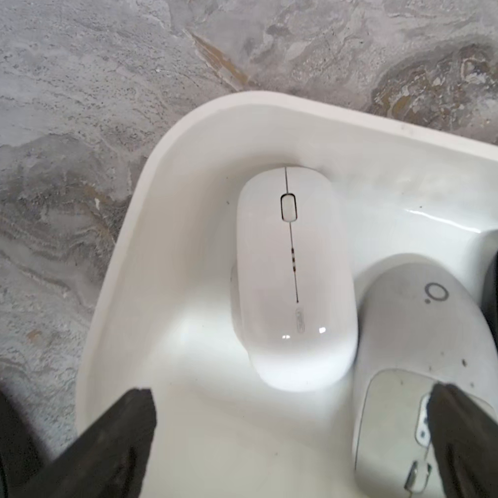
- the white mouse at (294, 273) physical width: 5 cm
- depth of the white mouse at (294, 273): 15 cm
